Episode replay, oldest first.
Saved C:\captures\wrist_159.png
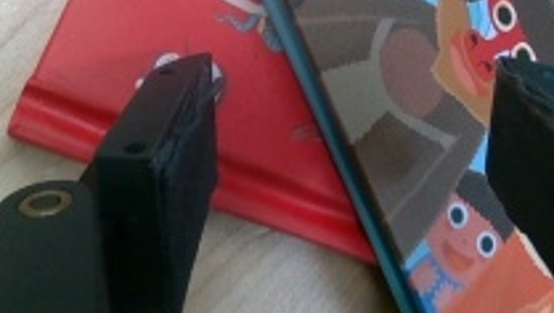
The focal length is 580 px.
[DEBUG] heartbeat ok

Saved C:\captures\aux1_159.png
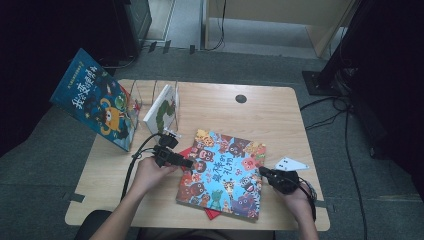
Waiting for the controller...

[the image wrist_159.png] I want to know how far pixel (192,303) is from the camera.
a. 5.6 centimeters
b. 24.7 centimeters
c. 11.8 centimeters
c. 11.8 centimeters

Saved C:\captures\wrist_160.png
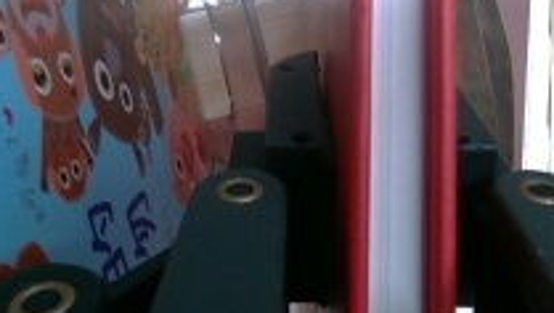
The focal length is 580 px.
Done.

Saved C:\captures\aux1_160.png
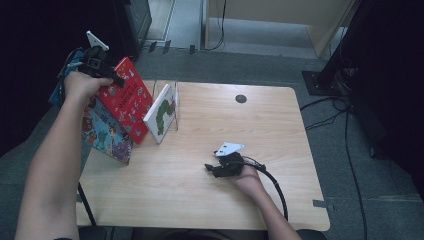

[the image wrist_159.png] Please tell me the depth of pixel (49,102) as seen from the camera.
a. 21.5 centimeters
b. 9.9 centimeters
b. 9.9 centimeters

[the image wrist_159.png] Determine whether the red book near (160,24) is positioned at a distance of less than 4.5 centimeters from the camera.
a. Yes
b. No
b. No

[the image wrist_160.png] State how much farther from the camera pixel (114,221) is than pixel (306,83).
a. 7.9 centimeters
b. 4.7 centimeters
b. 4.7 centimeters

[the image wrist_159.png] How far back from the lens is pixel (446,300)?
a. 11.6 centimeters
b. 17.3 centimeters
a. 11.6 centimeters

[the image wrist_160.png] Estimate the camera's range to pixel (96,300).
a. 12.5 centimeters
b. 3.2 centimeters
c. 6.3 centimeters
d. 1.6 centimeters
c. 6.3 centimeters

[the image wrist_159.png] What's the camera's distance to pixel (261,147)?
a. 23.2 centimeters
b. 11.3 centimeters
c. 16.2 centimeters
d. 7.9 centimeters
b. 11.3 centimeters

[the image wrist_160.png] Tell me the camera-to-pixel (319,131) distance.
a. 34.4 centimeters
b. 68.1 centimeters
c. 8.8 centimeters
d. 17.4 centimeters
c. 8.8 centimeters

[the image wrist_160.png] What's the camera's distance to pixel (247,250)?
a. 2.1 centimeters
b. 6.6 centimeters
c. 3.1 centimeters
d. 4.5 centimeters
b. 6.6 centimeters

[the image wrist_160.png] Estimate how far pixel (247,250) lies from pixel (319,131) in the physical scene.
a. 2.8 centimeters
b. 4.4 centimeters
a. 2.8 centimeters

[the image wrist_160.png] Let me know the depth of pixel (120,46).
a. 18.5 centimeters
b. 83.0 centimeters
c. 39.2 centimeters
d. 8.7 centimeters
a. 18.5 centimeters

